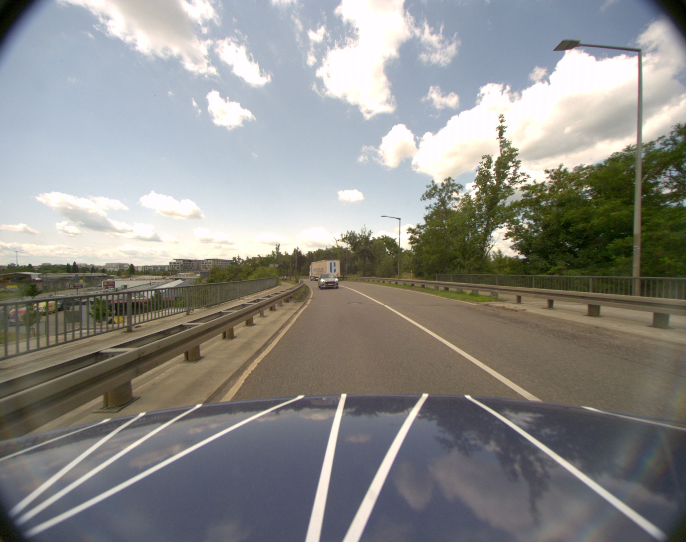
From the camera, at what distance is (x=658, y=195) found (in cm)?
1109

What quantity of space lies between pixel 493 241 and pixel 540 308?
24.8 feet

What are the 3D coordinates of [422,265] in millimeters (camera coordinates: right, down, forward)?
(8706, -882, 26726)

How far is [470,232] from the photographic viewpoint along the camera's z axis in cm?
1561

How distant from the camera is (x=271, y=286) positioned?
2196 centimetres

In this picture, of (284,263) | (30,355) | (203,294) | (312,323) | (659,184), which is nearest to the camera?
(30,355)

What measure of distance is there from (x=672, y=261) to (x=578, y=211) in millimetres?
7305

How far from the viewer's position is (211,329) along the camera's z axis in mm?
4904

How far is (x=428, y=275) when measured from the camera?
24871 millimetres

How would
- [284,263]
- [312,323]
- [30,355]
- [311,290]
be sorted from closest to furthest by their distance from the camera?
[30,355] → [312,323] → [311,290] → [284,263]

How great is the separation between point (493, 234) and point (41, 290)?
10490 centimetres

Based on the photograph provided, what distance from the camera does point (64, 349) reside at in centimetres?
511

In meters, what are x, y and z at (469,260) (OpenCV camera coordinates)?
(9.04, -0.98, 17.46)

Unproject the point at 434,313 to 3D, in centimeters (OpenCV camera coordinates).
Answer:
(333, 149, 893)

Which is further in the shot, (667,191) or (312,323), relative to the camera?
(667,191)

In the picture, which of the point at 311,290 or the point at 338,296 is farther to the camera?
the point at 311,290

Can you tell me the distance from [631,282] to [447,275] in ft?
46.4

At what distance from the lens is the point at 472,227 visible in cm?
1605

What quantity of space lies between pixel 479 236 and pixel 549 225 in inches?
160

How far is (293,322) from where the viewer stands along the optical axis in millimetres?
8233

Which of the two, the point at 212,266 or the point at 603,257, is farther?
the point at 212,266

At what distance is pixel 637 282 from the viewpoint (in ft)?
24.8

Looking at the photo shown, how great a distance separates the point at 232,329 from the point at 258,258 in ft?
251
